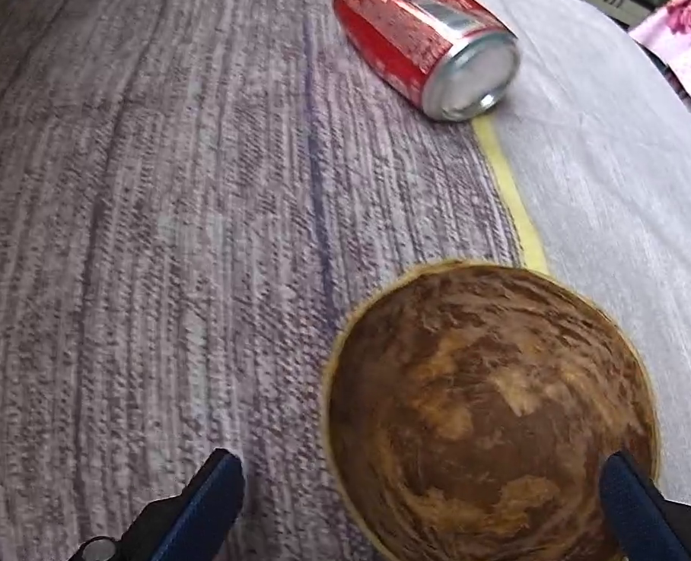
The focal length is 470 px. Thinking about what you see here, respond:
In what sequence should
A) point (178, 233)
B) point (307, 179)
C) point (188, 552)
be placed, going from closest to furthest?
point (188, 552), point (178, 233), point (307, 179)

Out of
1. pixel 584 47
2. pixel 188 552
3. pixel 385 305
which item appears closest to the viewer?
pixel 188 552

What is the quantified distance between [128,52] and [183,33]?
31 millimetres

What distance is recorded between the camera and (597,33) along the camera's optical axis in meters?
0.338

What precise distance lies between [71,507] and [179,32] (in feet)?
0.745

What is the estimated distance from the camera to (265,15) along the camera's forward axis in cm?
23.8

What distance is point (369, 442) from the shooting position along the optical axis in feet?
0.415

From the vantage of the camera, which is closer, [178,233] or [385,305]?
[385,305]

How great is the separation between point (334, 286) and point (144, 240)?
7.0 centimetres

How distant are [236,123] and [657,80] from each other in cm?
37.3

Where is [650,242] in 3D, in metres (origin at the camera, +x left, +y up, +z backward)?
(-0.156, 0.024, -0.205)

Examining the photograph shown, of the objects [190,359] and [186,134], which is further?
[186,134]

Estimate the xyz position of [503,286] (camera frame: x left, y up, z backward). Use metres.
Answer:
(-0.051, -0.002, -0.145)

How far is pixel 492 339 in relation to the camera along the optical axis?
0.488ft

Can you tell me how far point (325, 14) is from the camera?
0.814 ft

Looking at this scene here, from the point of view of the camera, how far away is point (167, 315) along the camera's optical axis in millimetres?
144

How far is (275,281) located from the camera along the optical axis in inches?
6.17

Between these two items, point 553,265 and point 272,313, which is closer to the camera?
point 272,313

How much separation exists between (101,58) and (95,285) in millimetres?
137

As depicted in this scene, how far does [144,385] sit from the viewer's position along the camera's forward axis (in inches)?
5.19

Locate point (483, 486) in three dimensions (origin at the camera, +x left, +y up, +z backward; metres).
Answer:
(-0.040, -0.062, -0.126)

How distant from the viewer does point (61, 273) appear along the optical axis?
0.473 feet

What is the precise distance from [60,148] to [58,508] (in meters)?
0.141
